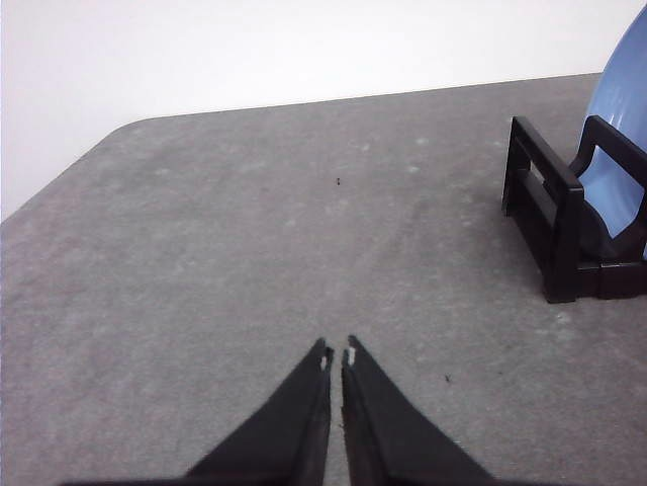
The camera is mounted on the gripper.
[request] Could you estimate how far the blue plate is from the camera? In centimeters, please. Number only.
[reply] 36.0
